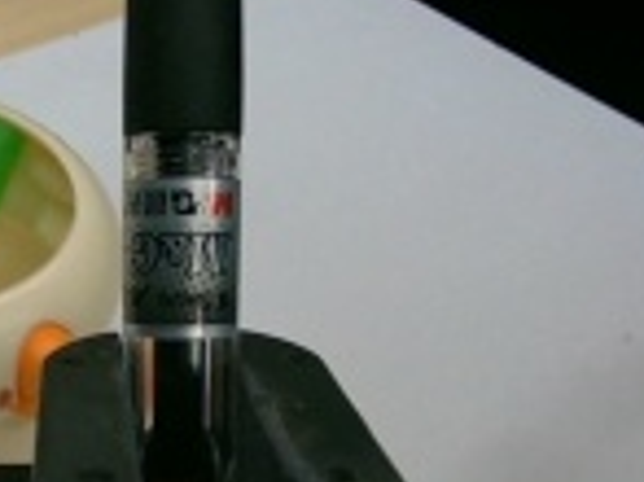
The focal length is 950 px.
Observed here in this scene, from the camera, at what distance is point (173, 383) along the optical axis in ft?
0.298

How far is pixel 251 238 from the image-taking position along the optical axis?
38.3 cm

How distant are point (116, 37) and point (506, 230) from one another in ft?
0.676

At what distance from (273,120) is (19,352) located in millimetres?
281

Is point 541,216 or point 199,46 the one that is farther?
point 541,216

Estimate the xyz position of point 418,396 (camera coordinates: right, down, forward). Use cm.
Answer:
(3.2, 5.4, 34.3)

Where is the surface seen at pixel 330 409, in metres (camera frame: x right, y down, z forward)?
(0.001, 0.016, 0.092)

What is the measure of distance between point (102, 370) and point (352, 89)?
0.406 m

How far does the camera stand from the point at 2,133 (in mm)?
233

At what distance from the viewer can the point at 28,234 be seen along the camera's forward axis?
23.4 cm

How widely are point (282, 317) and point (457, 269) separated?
0.086 m

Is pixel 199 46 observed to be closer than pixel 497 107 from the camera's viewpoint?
Yes

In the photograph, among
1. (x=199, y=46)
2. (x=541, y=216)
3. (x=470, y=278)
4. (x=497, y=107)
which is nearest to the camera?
(x=199, y=46)

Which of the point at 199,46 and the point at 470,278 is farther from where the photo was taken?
the point at 470,278

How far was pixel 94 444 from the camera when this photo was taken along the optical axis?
0.263 ft

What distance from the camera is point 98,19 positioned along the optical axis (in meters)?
0.522

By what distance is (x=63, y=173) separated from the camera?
0.223 meters

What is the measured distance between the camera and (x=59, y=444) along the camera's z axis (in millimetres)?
79

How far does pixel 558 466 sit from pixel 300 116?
20.4 centimetres

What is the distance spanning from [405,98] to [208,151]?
1.351ft

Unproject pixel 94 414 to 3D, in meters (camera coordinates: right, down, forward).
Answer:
(-0.021, 0.016, 0.086)

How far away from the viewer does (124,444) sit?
81 millimetres

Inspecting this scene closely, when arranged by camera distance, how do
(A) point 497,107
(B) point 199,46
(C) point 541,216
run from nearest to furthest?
(B) point 199,46 < (C) point 541,216 < (A) point 497,107
